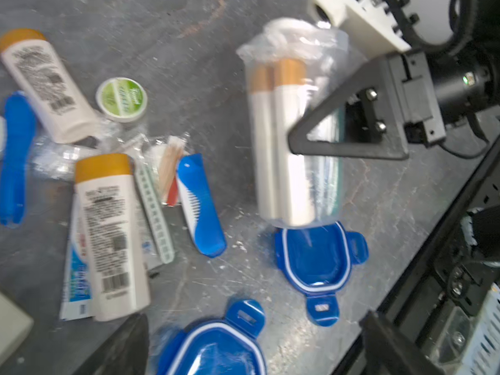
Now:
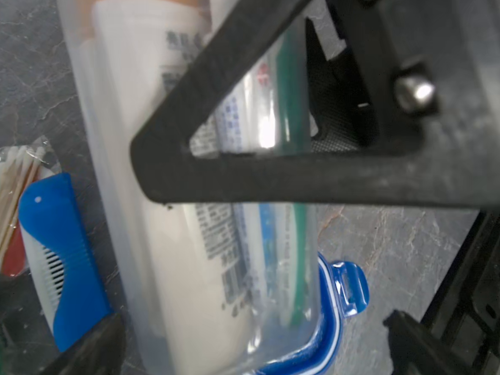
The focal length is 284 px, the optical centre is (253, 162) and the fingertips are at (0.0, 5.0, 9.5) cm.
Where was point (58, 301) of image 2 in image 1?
[196, 221]
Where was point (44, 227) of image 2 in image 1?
[189, 180]
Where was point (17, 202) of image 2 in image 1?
[174, 165]
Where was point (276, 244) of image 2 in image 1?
[329, 178]
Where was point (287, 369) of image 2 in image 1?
[316, 282]
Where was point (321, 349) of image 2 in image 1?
[339, 273]
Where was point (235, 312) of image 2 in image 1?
[311, 204]
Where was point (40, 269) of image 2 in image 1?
[188, 202]
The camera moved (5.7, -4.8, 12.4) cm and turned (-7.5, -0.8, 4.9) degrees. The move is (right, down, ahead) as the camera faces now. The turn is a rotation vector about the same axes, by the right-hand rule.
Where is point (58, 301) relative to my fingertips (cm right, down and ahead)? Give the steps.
Same point in image 1: (196, 221)
Lens distortion: small
Corrected for the turn = (196, 221) rotated by (7.5, 0.8, -4.9) degrees = (205, 187)
Disparity in x = 205 - 58 = 147 px
Pixels from centre = 205 - 253 = -48 px
Depth = (focal length · move right - pixels from centre · move ahead) / disparity = (284 · 5.7 - (-48) · 12.4) / 147 = (1618.8 - (-595.2)) / 147 = 2214 / 147 = 15.1 cm
Right of the camera ≈ -10.4 cm
Down from the camera ≈ 7.0 cm
From the fingertips = (right, down, depth) - fingertips = (-10.4, 7.0, 15.1) - (0.0, 5.0, 9.5) = (-10.4, 2.0, 5.6) cm
Would closing now pinch that exact spot? no
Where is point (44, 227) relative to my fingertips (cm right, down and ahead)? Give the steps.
Same point in image 1: (189, 180)
Lens distortion: small
Corrected for the turn = (189, 180) rotated by (7.5, 0.8, -4.9) degrees = (193, 148)
Disparity in x = 193 - 44 = 149 px
Pixels from centre = 193 - 253 = -60 px
Depth = (focal length · move right - pixels from centre · move ahead) / disparity = (284 · 5.7 - (-60) · 12.4) / 149 = (1618.8 - (-744)) / 149 = 2362.8 / 149 = 15.9 cm
Right of the camera ≈ -11.8 cm
Down from the camera ≈ 3.4 cm
From the fingertips = (right, down, depth) - fingertips = (-11.8, 3.4, 15.9) - (0.0, 5.0, 9.5) = (-11.8, -1.6, 6.4) cm
Would closing now pinch that exact spot? no
